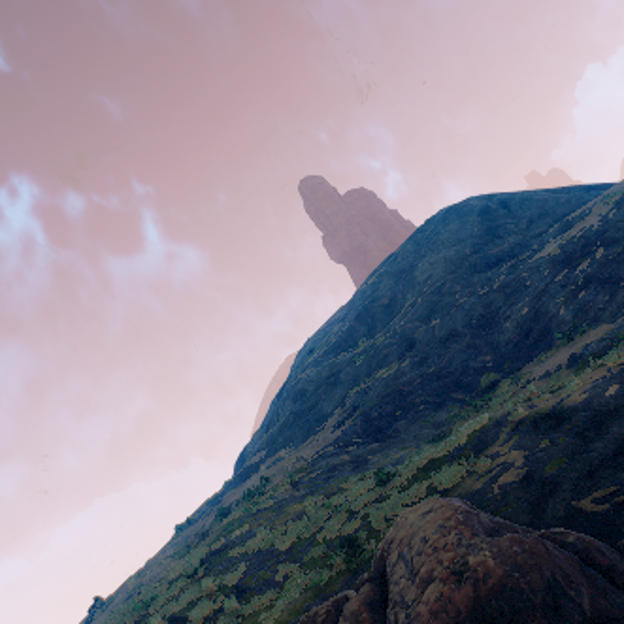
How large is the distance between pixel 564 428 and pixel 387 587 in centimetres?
612

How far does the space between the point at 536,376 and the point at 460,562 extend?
14.3 m

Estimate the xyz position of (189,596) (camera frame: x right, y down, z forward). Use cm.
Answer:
(-337, 789, 1774)

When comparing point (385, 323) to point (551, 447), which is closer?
point (551, 447)

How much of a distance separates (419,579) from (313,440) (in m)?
22.2

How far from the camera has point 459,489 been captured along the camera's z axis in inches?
582

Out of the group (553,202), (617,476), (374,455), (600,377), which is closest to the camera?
(617,476)

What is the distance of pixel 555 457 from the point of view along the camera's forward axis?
44.8 ft

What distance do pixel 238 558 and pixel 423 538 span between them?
9974 mm

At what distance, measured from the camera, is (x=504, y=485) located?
13.7 meters

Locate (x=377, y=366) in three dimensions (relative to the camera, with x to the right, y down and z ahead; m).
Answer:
(3.96, 3.11, 35.60)

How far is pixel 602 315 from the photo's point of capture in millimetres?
23116

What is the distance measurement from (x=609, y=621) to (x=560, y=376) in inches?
498

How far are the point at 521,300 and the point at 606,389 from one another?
14774mm

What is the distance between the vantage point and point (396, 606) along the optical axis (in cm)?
999

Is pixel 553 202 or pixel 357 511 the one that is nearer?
pixel 357 511

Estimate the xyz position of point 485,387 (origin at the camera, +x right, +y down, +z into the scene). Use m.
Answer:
(7.28, 3.07, 25.21)

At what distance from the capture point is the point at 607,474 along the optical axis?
1229 centimetres

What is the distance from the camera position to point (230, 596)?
50.4ft

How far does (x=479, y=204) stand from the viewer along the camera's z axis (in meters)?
46.6

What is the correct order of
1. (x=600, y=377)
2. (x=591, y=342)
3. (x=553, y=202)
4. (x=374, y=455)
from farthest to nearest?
(x=553, y=202) → (x=374, y=455) → (x=591, y=342) → (x=600, y=377)

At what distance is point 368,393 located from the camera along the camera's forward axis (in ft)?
105
